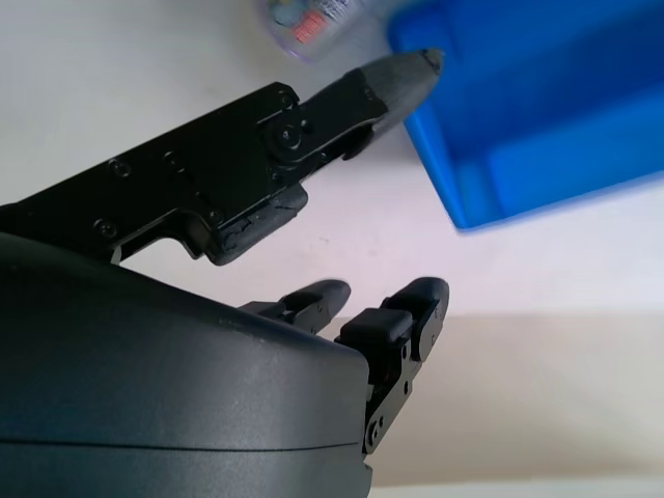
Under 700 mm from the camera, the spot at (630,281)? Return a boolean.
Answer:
true
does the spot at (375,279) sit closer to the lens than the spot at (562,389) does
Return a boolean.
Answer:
true
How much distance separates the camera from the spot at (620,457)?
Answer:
From the lens, the spot at (620,457) is about 652 mm away.
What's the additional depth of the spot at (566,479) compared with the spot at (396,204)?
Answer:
The depth of the spot at (566,479) exceeds that of the spot at (396,204) by 179 mm.
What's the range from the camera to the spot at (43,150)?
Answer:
The range from the camera to the spot at (43,150) is 350 mm.
